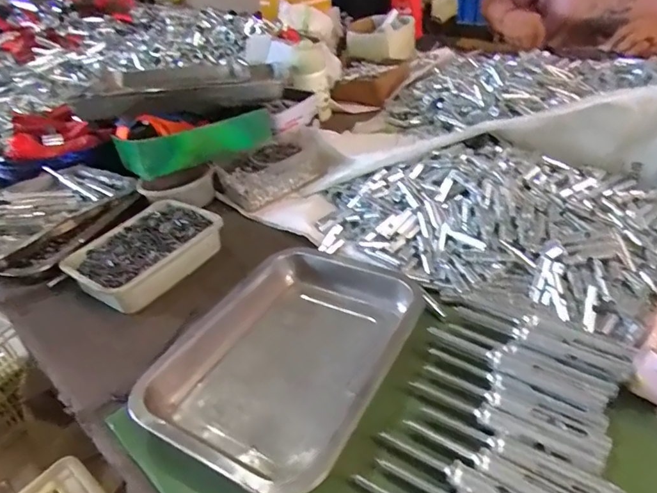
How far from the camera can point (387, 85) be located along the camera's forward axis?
100.3 centimetres

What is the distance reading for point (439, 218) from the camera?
1.895 ft

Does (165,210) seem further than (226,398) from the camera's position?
Yes

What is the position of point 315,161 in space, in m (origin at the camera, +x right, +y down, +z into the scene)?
(-0.022, -0.135, 0.755)

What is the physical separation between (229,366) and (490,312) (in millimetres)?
263

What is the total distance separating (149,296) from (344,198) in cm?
29.6

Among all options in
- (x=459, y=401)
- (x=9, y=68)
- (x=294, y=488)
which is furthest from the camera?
(x=9, y=68)

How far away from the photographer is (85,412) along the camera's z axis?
0.45 m

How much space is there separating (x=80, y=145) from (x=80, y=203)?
16.6cm

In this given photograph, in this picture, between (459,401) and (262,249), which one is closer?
(459,401)

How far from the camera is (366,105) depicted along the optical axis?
1.01 meters

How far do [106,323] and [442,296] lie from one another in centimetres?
38.1

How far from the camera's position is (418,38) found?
1.32 m

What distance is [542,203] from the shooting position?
1.841ft

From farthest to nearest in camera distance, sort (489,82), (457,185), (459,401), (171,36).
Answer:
(171,36)
(489,82)
(457,185)
(459,401)

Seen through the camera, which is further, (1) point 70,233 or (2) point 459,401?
(1) point 70,233

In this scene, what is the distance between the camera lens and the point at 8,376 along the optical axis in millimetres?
1022

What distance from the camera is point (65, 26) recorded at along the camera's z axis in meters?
1.44

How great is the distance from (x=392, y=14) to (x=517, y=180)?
31.13 inches

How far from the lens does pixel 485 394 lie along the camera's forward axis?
0.40 m

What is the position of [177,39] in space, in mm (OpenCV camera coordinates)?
(-345, -472, 1068)

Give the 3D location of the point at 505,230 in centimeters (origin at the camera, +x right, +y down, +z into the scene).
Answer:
(20.0, -1.9, 54.1)

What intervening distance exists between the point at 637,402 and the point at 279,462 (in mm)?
298
